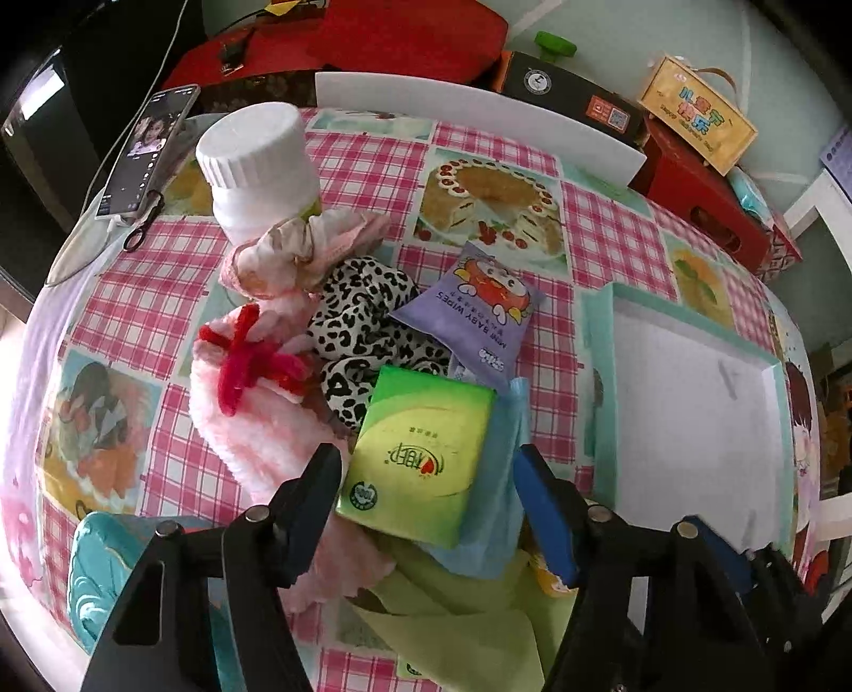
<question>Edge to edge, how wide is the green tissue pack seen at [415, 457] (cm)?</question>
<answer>Something like 4.5 centimetres.</answer>
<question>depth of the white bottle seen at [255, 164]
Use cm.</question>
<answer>Maybe 9.9 centimetres.</answer>
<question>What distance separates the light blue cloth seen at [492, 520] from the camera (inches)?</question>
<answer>Roughly 4.7 inches.</answer>
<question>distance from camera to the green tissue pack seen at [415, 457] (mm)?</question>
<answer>The camera is 114 millimetres from the green tissue pack seen at [415, 457].</answer>
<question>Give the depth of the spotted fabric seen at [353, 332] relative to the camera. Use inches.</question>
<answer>Roughly 5.2 inches.</answer>
